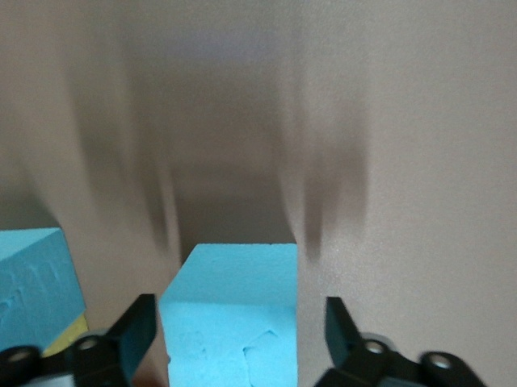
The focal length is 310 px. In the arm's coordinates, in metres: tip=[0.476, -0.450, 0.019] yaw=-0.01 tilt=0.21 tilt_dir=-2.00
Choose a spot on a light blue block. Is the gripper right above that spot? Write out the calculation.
Light blue block: pixel (42, 301)
Going straight down, the gripper lands at: (241, 315)
Offset right in the image: about -0.112 m
Offset up in the image: about 0.004 m
Image right, in the arm's axes = (cos(yaw), sin(yaw)) = (cos(-0.01), sin(-0.01)) = (1.000, -0.010)
Image up, in the arm's axes = (-sin(yaw), cos(yaw)) = (0.010, 1.000)
Move = offset right * image right + offset up * image up = -0.112 * (1.000, -0.010) + 0.004 * (0.010, 1.000) = (-0.112, 0.005) m
New position = tip + move = (0.476, -0.450) + (-0.112, 0.005) = (0.364, -0.445) m
Distance to move = sqrt((-0.112)^2 + 0.005^2) = 0.112 m
Lined up (within 0.02 m)? 0.112 >= 0.02, so no
